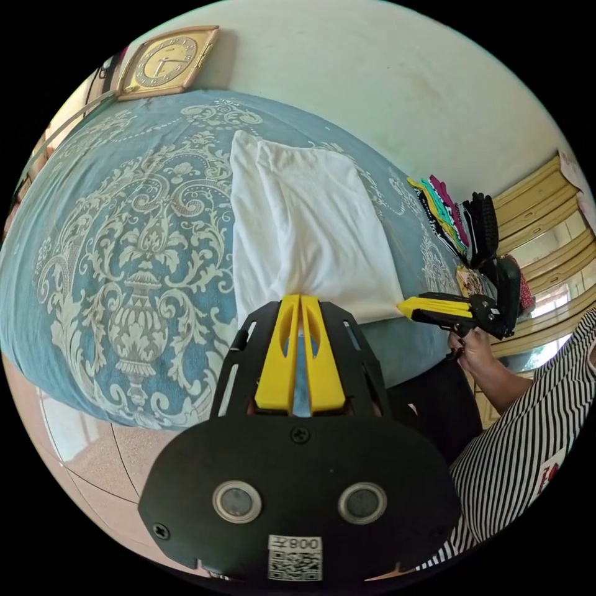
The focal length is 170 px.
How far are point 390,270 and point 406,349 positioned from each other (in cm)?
14.4

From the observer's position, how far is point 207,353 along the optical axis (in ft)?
0.463

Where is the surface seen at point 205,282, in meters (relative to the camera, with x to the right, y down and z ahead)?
(-0.095, -0.022, 0.161)

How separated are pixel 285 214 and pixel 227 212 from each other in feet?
0.248

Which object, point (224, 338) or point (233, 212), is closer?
point (224, 338)

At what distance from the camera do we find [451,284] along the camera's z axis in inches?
19.87

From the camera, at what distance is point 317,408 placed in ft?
0.198

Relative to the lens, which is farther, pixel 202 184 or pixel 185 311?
pixel 202 184

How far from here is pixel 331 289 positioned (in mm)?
220

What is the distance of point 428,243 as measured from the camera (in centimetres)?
48.3

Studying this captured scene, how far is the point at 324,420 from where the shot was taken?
0.166 feet

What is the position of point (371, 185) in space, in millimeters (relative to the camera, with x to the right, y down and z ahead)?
(207, -340, 411)

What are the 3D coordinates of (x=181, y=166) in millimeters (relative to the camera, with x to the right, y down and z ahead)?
(-181, -209, 179)

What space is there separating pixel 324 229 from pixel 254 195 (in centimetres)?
10.7

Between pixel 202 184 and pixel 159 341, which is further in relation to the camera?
pixel 202 184

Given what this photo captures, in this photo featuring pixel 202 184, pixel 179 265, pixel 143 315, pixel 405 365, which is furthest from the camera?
pixel 405 365

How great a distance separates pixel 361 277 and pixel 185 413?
0.882 feet

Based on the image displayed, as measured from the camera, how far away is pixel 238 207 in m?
0.188

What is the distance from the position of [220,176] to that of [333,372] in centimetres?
29.0

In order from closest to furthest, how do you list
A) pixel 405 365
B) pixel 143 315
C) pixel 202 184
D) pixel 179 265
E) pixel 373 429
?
pixel 373 429
pixel 143 315
pixel 179 265
pixel 202 184
pixel 405 365

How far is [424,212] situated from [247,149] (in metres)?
0.802

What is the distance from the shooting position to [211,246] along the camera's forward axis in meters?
0.173

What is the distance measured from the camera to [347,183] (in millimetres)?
308
